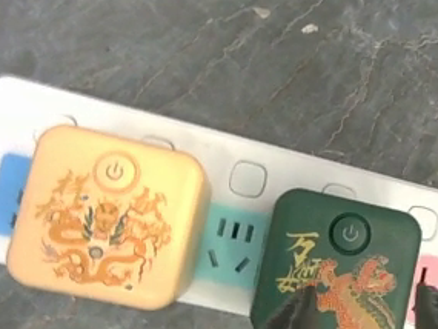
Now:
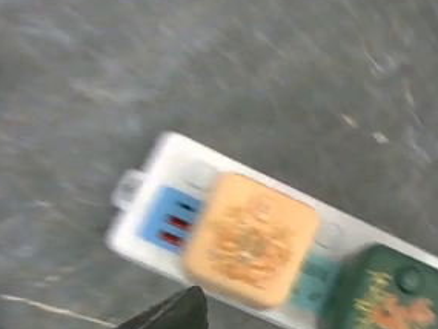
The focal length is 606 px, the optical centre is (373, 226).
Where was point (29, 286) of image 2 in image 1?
out of view
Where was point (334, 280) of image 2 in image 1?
[262, 242]
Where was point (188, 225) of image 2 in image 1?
hidden
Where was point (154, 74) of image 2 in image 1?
out of view
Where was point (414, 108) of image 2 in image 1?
out of view
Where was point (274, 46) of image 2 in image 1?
out of view
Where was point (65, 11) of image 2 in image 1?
out of view
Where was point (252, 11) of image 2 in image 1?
out of view
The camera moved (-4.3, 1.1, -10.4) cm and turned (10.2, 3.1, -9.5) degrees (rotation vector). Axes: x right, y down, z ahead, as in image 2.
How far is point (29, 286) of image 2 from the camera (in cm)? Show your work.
Match in image 1: out of view, so can't triangulate
Estimated depth ≈ 34.8 cm
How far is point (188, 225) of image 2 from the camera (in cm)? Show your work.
Match in image 1: hidden, so can't triangulate
Estimated depth ≈ 35.0 cm
